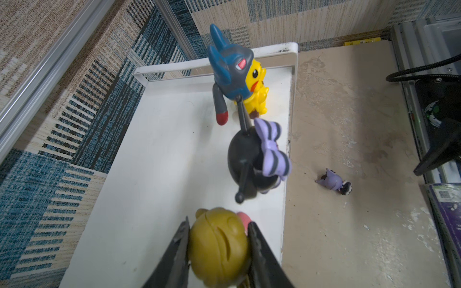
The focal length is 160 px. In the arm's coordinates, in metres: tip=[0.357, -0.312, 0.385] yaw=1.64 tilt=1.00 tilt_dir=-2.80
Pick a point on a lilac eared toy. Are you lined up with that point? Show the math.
Lilac eared toy: at (332, 181)
Going straight down, the gripper lands at: (220, 232)
Error right in the image: about 0.138 m
Error up in the image: about 0.090 m
Image right, in the arm's axes = (cos(yaw), sin(yaw)) = (cos(1.64), sin(1.64)) = (-0.069, 0.998)
Image up, in the arm's axes = (-sin(yaw), cos(yaw)) = (-0.998, -0.069)
Move = error right * image right + error up * image up = 0.138 * (-0.069, 0.998) + 0.090 * (-0.998, -0.069) = (-0.099, 0.132) m
New position = tip + move = (0.357, -0.312) + (-0.099, 0.132) = (0.258, -0.180) m
Length of the move = sqrt((-0.099)^2 + 0.132^2) = 0.165 m
Lined up (within 0.02 m)? 0.165 >= 0.02, so no
